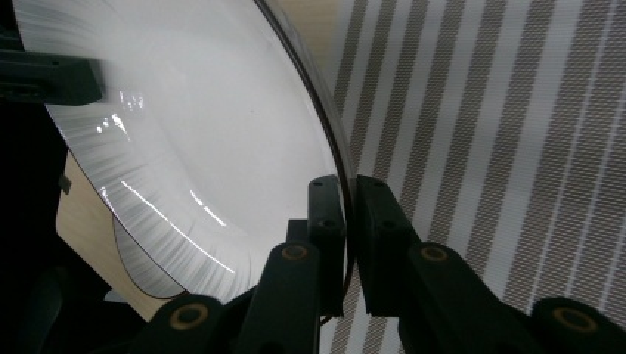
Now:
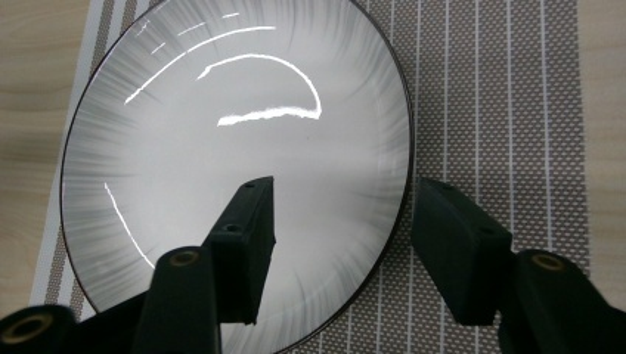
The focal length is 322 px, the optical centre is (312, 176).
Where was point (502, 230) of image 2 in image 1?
on the gripper
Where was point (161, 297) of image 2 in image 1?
on the gripper
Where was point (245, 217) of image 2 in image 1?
on the gripper
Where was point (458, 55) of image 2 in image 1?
out of view
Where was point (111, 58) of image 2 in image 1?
out of view
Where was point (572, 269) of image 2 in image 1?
on the gripper
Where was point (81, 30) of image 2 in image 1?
out of view
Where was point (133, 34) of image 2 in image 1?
out of view
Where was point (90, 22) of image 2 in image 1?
out of view
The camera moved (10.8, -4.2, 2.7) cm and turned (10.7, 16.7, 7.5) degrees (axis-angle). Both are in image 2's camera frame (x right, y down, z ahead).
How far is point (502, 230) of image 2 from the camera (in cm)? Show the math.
Same point in image 1: it moves with the camera, so can't triangulate
Depth by eye ≈ 6.9 cm
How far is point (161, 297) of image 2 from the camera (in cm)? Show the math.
Same point in image 1: it moves with the camera, so can't triangulate
Depth by eye ≈ 5.7 cm
